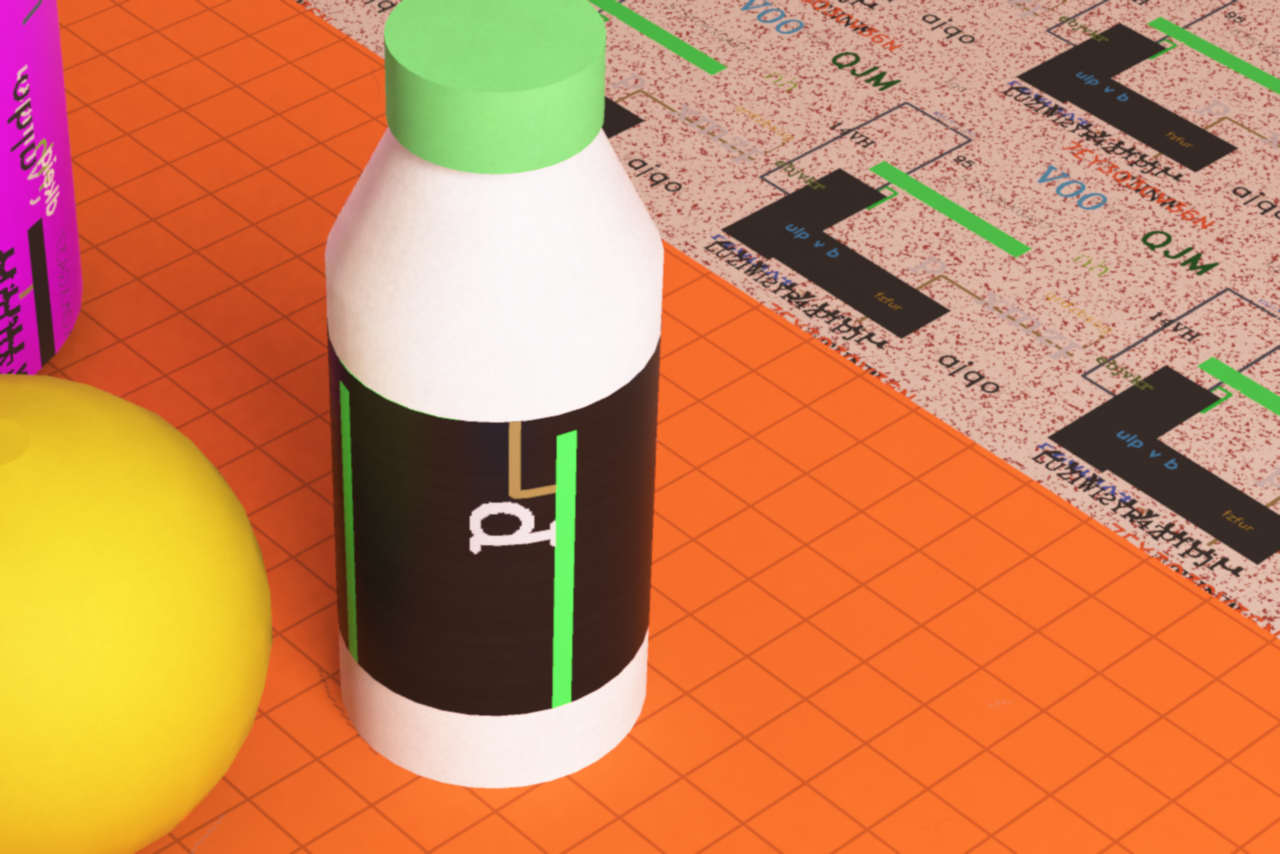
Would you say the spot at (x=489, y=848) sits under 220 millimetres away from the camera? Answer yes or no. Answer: no
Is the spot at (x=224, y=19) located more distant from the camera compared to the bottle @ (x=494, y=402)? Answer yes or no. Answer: yes
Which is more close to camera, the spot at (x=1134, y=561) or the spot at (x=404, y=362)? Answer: the spot at (x=404, y=362)
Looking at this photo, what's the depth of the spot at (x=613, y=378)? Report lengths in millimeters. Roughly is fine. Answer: about 471 millimetres
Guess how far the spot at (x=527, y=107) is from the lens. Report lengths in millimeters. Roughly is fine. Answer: about 446 millimetres
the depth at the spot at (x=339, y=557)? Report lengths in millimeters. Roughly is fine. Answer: about 504 millimetres
